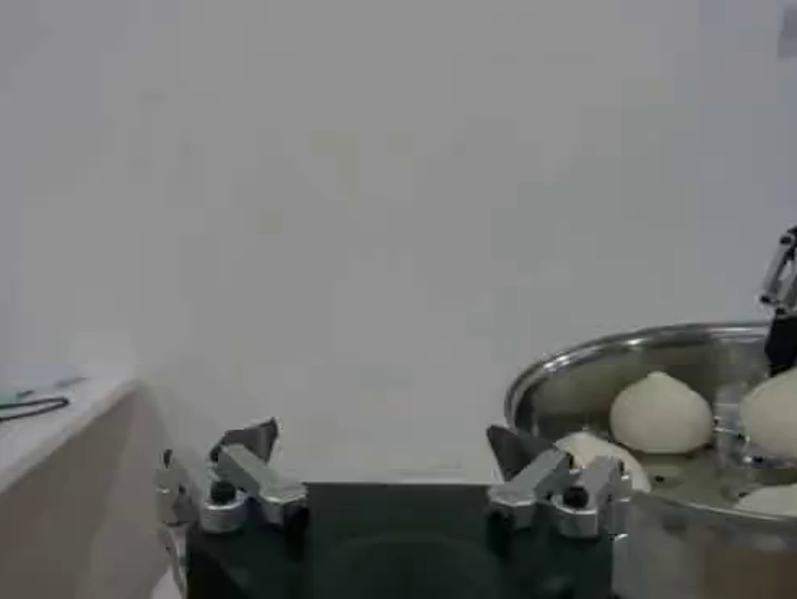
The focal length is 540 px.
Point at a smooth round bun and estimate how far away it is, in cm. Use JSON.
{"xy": [659, 410], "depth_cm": 41.3}
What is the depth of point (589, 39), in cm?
63.7
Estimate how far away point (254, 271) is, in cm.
73.3
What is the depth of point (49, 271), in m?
0.77
